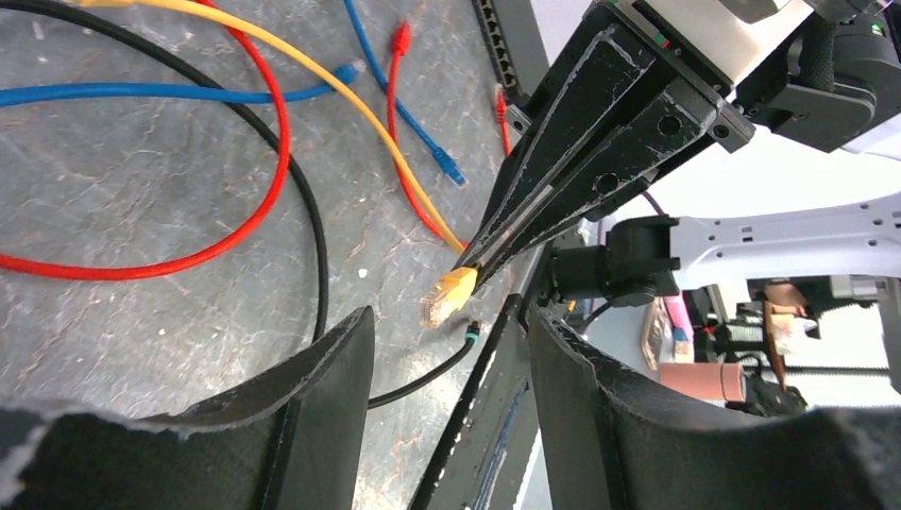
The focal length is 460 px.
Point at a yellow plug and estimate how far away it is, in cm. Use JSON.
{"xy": [448, 294], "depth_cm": 17.8}
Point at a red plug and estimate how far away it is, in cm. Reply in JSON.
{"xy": [402, 41], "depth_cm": 38.8}
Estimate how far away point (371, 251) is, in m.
0.348
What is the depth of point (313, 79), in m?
0.324
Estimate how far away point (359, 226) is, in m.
0.342
